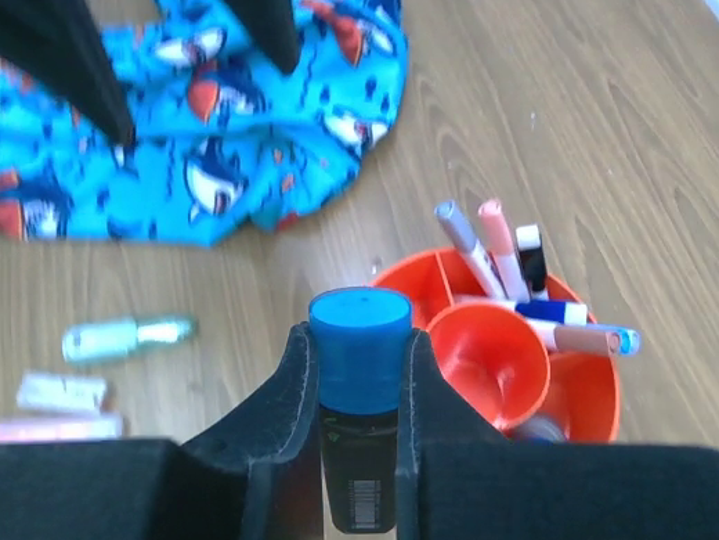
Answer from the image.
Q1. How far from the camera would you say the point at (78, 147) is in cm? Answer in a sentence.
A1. Its depth is about 44.6 cm.

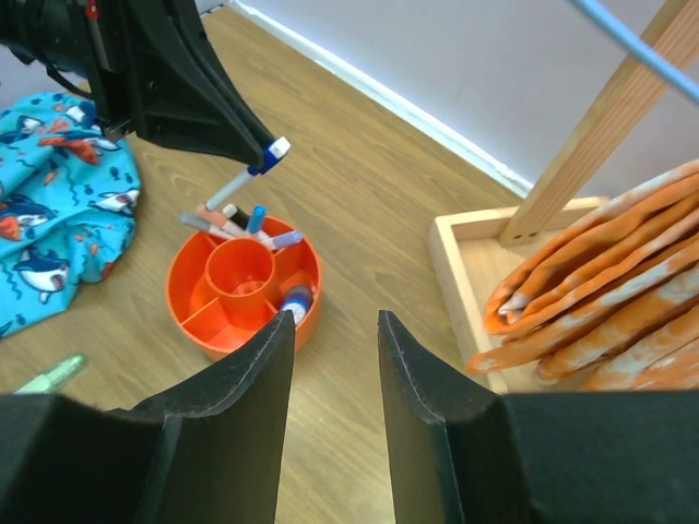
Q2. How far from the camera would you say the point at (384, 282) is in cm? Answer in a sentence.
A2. Its depth is about 53.3 cm.

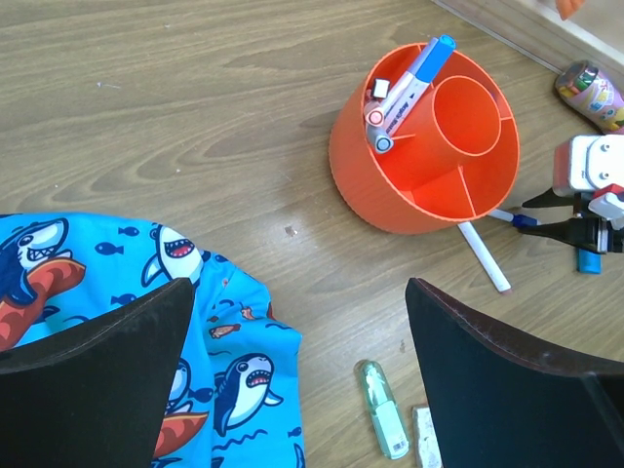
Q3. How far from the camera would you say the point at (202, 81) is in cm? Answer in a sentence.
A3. Its depth is about 34.2 cm.

